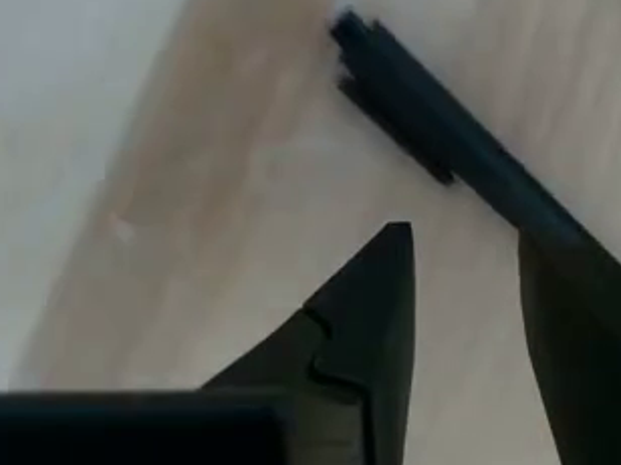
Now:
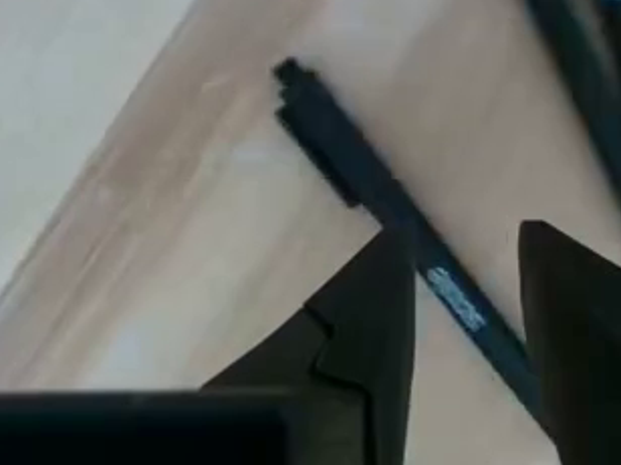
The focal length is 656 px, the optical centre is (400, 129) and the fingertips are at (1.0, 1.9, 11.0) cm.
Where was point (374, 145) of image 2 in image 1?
[462, 101]
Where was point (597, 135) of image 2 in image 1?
out of view
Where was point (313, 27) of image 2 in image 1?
out of view
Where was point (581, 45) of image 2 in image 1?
out of view
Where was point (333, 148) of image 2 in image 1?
[413, 115]
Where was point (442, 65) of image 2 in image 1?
out of view
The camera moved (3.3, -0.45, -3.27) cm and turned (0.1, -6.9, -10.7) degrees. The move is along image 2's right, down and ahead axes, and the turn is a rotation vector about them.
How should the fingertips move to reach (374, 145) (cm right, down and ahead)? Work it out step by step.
In image 1: (462, 101)
Lens distortion: small
Corrected for the turn = (462, 101) rotated by (-0.1, 6.9, 10.7) degrees = (547, 121)
Shift in x = 547 - 374 = 173 px
Pixels from centre = 547 - 400 = 147 px
Depth = (focal length * move right - pixels from centre * move ahead) / shift = (656 * 3.3 - 147 * (-3.27)) / 173 = (2164.8 - (-480.69)) / 173 = 2645.49 / 173 = 15.3 cm
Right of the camera = (x - centre x) * depth / focal length = (374 - 400) * 15.3 / 656 = -0.6 cm
Down from the camera = (y - centre y) * depth / focal length = (145 - 129) * 15.3 / 656 = 0.4 cm
Offset = (right, down, depth) - fingertips = (-0.6, 0.4, 15.3) - (1.0, 1.9, 11.0) = (-1.6, -1.5, 4.3) cm
Would closing now pinch that exact spot? no
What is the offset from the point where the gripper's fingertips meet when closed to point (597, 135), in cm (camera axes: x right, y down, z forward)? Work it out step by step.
In image 1: out of view, so can't triangulate
Estimated depth: about 15.1 cm
Right of the camera = (x - centre x) * depth / focal length = (597 - 400) * 15.1 / 656 = 4.5 cm
Down from the camera = (y - centre y) * depth / focal length = (135 - 129) * 15.1 / 656 = 0.1 cm
Offset = (right, down, depth) - fingertips = (4.5, 0.1, 15.1) - (1.0, 1.9, 11.0) = (3.5, -1.8, 4.1) cm
Would closing now pinch that exact spot? no
